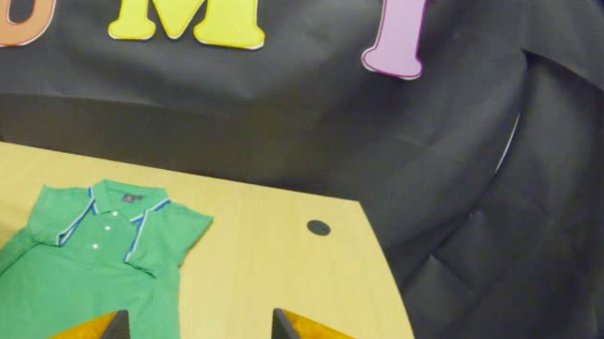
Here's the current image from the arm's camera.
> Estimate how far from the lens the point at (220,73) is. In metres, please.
About 0.600 metres.
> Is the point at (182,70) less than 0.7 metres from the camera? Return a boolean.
true
